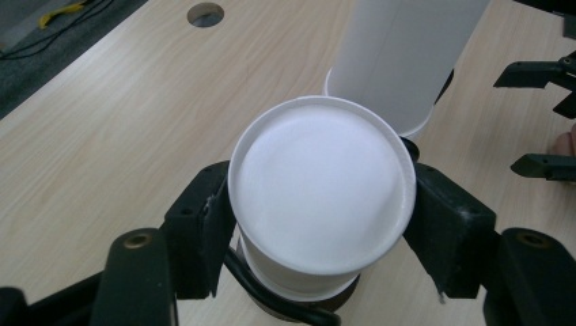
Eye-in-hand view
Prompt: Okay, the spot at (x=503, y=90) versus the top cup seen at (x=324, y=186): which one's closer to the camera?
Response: top cup seen at (x=324, y=186)

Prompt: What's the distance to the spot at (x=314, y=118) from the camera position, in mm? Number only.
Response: 90

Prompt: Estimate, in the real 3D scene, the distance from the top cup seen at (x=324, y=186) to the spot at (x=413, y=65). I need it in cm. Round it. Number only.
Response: 9

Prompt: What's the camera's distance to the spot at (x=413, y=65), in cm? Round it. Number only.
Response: 14

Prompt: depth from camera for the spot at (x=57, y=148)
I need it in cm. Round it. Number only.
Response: 30

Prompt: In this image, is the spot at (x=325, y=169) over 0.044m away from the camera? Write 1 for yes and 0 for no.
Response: 1

